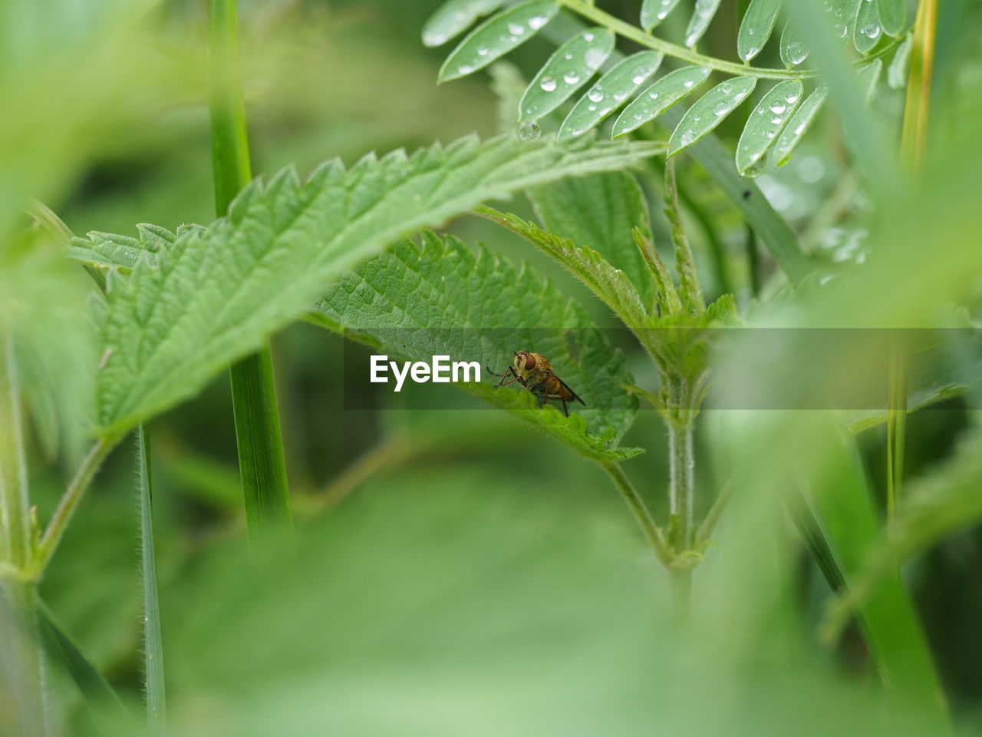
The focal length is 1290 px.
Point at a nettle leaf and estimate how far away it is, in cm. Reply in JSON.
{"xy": [294, 259], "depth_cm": 11.5}
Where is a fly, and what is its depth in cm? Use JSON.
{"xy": [538, 379], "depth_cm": 14.8}
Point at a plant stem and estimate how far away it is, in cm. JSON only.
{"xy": [151, 589], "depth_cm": 12.3}
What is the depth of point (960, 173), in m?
0.09
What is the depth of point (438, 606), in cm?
10.0
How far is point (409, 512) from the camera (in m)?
0.10
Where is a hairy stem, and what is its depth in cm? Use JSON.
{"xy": [638, 511], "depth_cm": 13.7}
